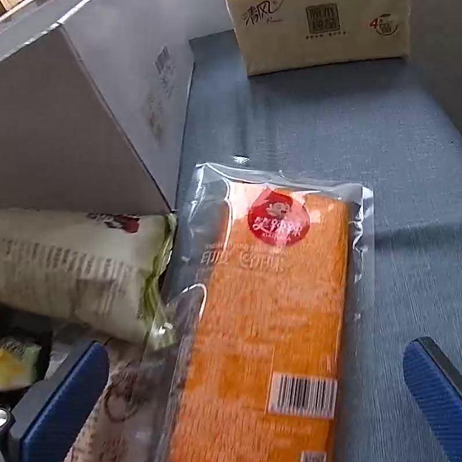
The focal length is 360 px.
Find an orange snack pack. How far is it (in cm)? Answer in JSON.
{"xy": [257, 405], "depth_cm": 11.0}
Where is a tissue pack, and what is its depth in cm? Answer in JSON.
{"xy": [302, 10], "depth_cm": 21.4}
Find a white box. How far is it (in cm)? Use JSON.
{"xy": [64, 112], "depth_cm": 12.8}
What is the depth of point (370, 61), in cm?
24.5
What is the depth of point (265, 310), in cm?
12.9
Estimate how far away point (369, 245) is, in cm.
15.5
